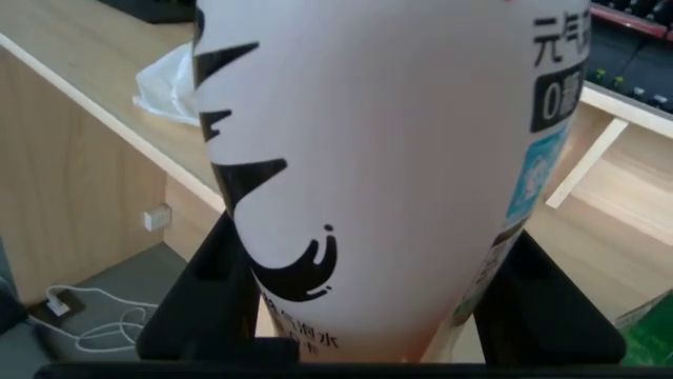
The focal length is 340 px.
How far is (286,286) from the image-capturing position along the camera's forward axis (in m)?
0.073

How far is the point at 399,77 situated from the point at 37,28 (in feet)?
2.334

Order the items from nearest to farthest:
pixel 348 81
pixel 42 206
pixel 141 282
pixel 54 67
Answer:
pixel 348 81 < pixel 54 67 < pixel 42 206 < pixel 141 282

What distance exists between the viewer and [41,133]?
0.848 m

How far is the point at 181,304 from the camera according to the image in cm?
7.3

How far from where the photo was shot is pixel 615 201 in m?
0.575

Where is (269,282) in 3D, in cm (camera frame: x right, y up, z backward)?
(-1.5, -2.0, -7.6)

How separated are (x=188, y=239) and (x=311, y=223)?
1419 millimetres

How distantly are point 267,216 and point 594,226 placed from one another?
2.035 ft

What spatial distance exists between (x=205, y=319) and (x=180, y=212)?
1.356 meters

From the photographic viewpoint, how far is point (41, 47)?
0.479 metres

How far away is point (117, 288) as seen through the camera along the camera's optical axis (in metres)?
1.206

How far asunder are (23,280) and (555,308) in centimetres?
141.6

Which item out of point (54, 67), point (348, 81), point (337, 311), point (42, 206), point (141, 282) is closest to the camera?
point (348, 81)

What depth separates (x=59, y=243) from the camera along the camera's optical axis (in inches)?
41.41

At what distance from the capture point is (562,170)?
1.748 feet

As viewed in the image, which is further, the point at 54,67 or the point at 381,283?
the point at 54,67

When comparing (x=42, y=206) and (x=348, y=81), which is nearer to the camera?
(x=348, y=81)

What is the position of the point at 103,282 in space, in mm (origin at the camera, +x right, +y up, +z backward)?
(-825, -327, -1210)

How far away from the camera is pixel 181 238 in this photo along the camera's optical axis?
1381mm

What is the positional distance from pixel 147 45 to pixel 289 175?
2.208 ft

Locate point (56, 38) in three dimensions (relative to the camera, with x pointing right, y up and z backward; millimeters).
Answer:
(-425, 231, -517)

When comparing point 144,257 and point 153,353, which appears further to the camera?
point 144,257
